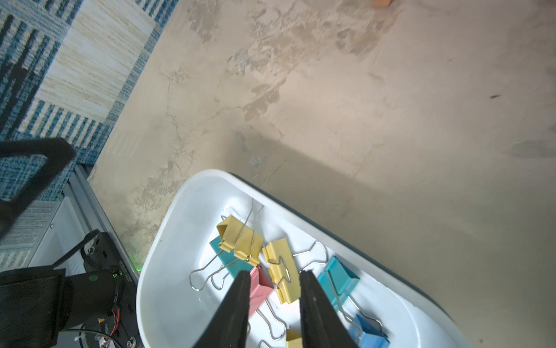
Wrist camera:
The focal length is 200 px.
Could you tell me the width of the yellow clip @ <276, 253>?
2.6 centimeters
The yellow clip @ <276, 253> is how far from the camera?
19.1 centimeters
